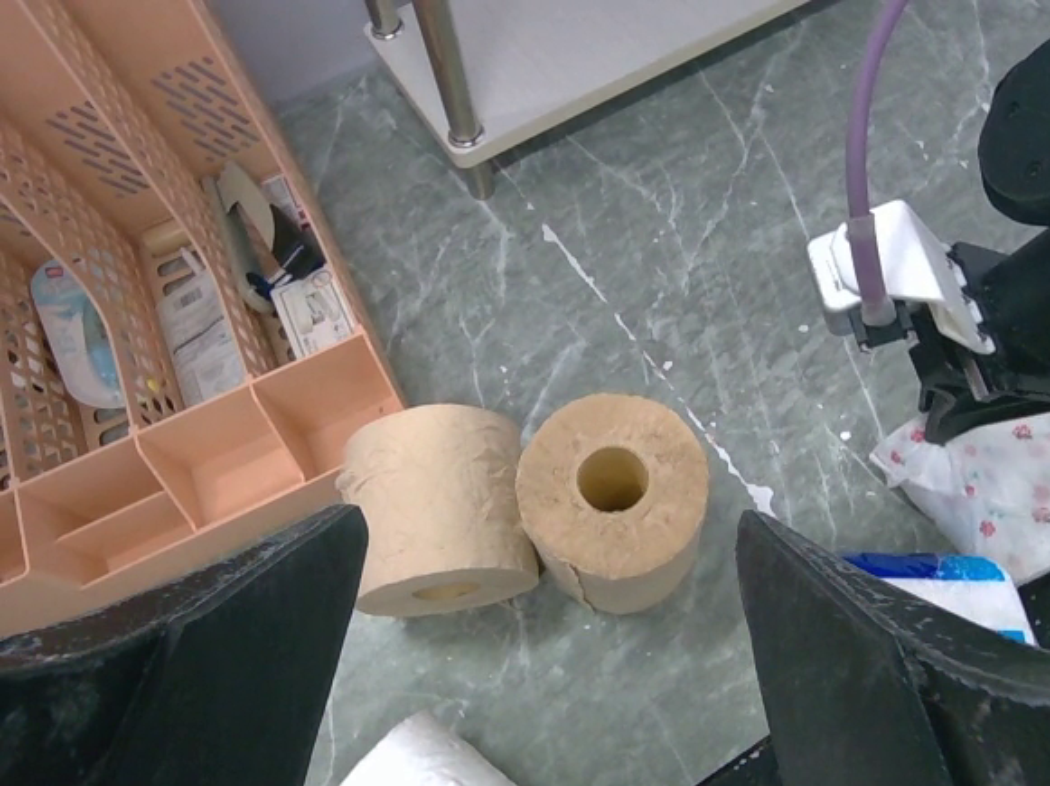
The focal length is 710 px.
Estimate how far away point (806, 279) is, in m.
0.577
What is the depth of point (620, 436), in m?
0.417
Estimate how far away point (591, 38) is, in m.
0.615
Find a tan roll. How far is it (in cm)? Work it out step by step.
Pixel: (611, 474)
Edges: (517, 483), (702, 520)
Size in pixels = sqrt((702 - 517)^2 + (520 - 483)^2) = 189 px
Physical size ≈ 10.7 cm
Distance = focal length * physical size / size in pixels = 710 * 10.7 / 189 = 40.2 cm
